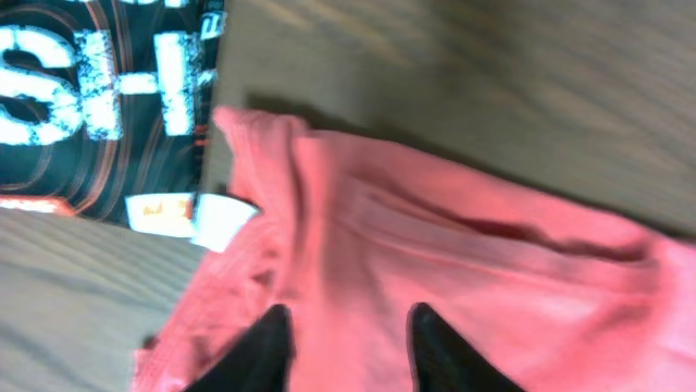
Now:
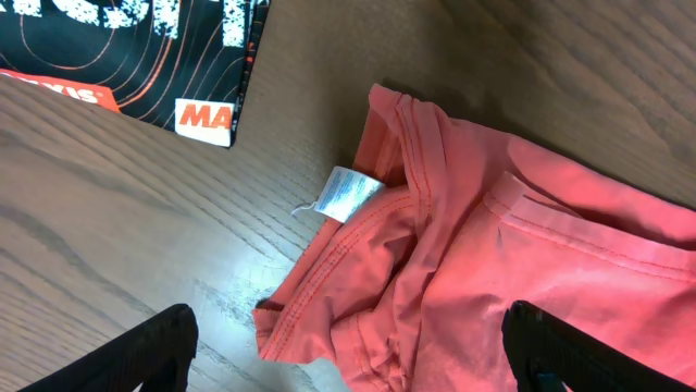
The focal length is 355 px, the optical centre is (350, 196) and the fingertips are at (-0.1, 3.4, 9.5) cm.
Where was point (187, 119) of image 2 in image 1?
[144, 215]
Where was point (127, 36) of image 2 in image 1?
[66, 148]
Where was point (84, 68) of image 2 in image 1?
[32, 183]
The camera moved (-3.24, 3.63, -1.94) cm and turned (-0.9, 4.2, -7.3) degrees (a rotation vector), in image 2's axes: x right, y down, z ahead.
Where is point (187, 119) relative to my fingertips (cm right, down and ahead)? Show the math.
Match in image 1: (144, 215)
Lens distortion: small
Corrected for the turn = (144, 215) rotated by (0.9, -4.2, 7.3) degrees = (107, 181)
Parallax in x = 107 - 187 = -80 px
Pixels from centre = 107 - 350 = -243 px
Depth = (focal length * move right - pixels from centre * move ahead) / parallax = (355 * (-3.24) - (-243) * (-1.94)) / (-80) = (-1150.2 - 471.42) / (-80) = -1621.62 / (-80) = 20.3 cm
Right of the camera = (x - centre x) * depth / focal length = (187 - 350) * 20.3 / 355 = -9.3 cm
Down from the camera = (y - centre y) * depth / focal length = (119 - 196) * 20.3 / 355 = -4.4 cm
From the fingertips = (right, down, depth) - fingertips = (-9.3, -4.4, 20.3) - (-0.1, 3.4, 9.5) = (-9.2, -7.8, 10.8) cm
Between the fingers? no
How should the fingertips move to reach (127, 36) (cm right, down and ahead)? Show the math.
Match in image 1: (66, 148)
Lens distortion: small
Corrected for the turn = (66, 148) rotated by (0.9, -4.2, 7.3) degrees = (29, 99)
Parallax in x = 29 - 127 = -98 px
Pixels from centre = 29 - 350 = -321 px
Depth = (focal length * move right - pixels from centre * move ahead) / parallax = (355 * (-3.24) - (-321) * (-1.94)) / (-98) = (-1150.2 - 622.74) / (-98) = -1772.94 / (-98) = 18.1 cm
Right of the camera ~ -11.6 cm
Down from the camera ~ -8.3 cm
From the fingertips = (right, down, depth) - fingertips = (-11.6, -8.3, 18.1) - (-0.1, 3.4, 9.5) = (-11.5, -11.7, 8.6) cm
Between the fingers? no
